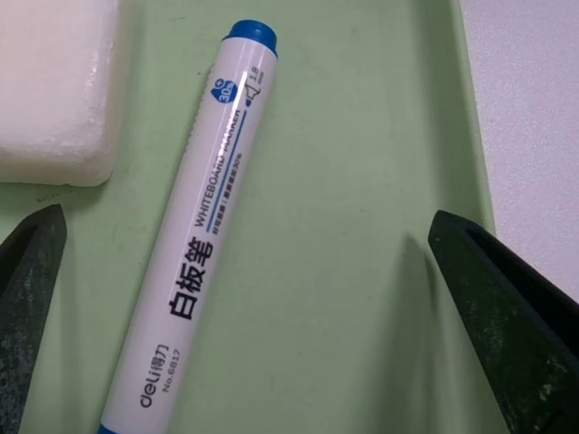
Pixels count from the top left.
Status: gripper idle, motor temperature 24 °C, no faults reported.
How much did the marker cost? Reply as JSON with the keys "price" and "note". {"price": null, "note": "The photo can't show what the marker cost."}
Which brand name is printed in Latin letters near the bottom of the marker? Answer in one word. deli
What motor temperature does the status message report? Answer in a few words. 24 °C
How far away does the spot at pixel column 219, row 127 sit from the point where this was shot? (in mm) Around 118 mm
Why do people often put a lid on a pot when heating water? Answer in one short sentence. A lid keeps the heat in, so the water boils sooner.
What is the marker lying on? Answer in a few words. A light green tray-like surface
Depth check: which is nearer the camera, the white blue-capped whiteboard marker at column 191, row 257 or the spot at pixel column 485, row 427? The white blue-capped whiteboard marker at column 191, row 257
